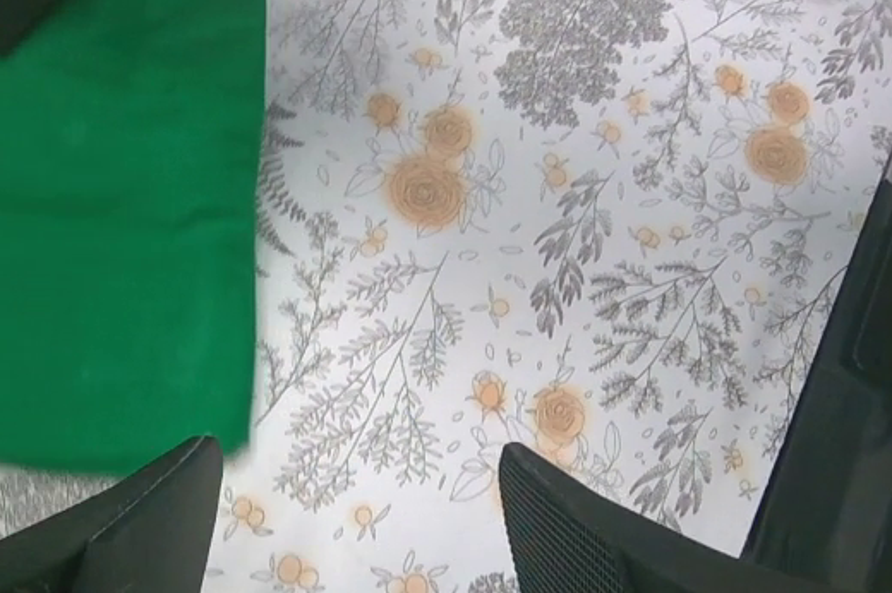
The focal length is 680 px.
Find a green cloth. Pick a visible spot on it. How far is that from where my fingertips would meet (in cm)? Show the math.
Where the fingertips would meet: at (354, 454), depth ≈ 14.9 cm
Green cloth: at (40, 254), depth ≈ 31.1 cm
Forward = object depth − fingertip depth = 31.1 − 14.9 = 16.2 cm
Right of the fingertips ≈ -14.8 cm
Down from the fingertips ≈ -7.3 cm
Distance = √(forward² + right² + down²) = √(16.2² + (-14.8)² + (-7.3)²) = 23.1 cm
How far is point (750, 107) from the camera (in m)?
0.411
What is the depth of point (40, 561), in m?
0.080
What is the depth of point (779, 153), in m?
0.405
